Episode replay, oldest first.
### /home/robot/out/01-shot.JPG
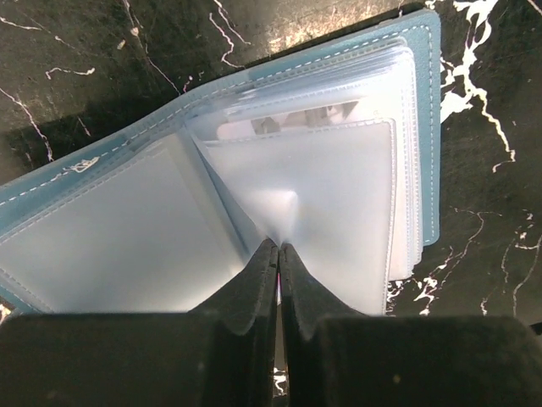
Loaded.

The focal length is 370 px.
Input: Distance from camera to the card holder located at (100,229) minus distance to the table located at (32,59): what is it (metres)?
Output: 0.02
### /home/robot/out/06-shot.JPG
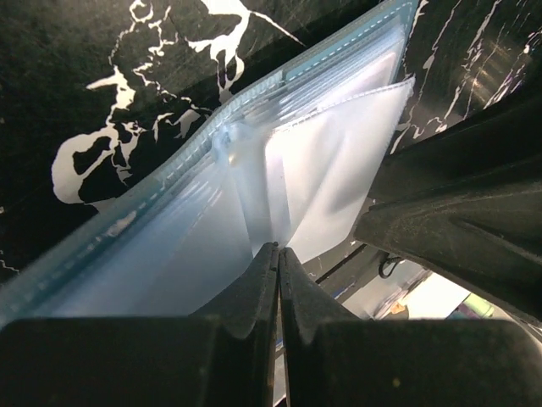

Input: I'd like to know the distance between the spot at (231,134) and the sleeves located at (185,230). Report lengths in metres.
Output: 0.03
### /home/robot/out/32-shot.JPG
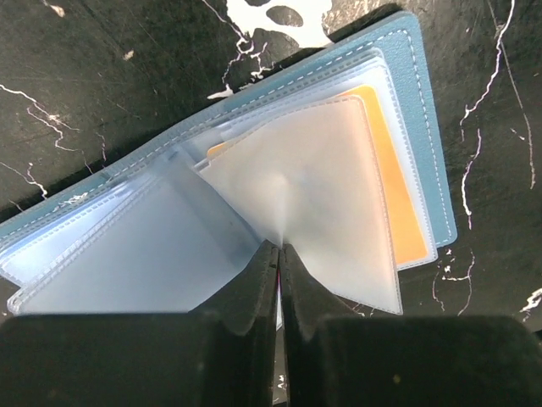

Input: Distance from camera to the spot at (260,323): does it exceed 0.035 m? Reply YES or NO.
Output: YES
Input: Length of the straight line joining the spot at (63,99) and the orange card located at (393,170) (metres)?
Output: 0.10
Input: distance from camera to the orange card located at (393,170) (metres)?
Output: 0.12
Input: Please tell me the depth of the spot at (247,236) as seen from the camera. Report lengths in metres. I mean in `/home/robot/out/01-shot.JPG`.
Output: 0.14
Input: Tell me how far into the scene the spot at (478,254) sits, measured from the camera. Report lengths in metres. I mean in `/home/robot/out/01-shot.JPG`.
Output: 0.19
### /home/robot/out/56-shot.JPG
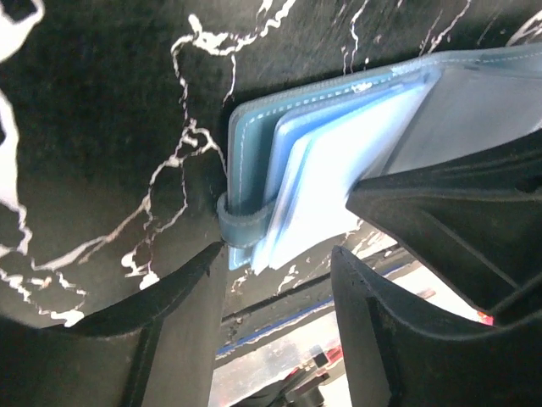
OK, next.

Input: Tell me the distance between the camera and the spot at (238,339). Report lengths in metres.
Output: 0.33
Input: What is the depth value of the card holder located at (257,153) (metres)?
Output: 0.12
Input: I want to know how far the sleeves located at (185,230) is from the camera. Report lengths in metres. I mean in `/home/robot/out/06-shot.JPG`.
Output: 0.12
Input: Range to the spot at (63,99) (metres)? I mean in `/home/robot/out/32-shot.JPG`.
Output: 0.10
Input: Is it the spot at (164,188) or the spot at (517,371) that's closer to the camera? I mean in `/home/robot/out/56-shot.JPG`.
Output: spot at (517,371)
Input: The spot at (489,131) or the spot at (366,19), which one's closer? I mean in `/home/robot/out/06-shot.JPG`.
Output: spot at (366,19)
